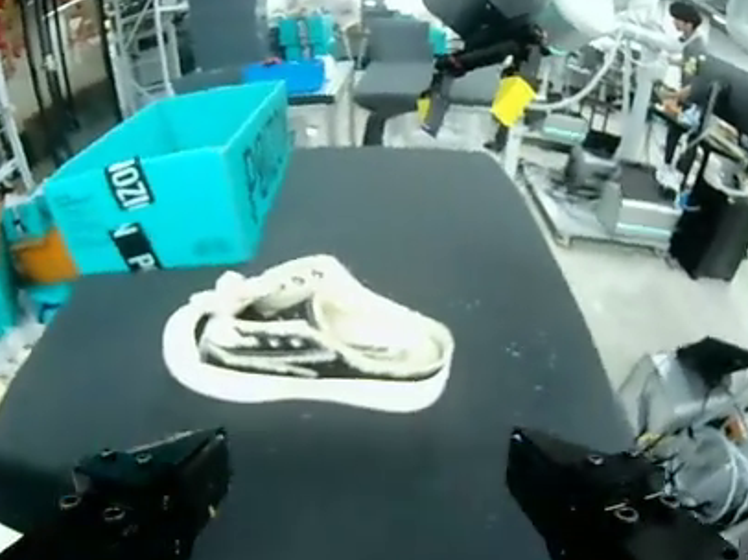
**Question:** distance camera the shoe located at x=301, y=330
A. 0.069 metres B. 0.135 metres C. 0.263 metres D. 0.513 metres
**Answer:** C.

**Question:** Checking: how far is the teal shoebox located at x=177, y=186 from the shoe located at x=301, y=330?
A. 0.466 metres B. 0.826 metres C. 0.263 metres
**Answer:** C.

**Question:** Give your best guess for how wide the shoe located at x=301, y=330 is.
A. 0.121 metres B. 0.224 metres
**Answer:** A.

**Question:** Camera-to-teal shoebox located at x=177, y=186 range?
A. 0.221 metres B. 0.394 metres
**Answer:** B.

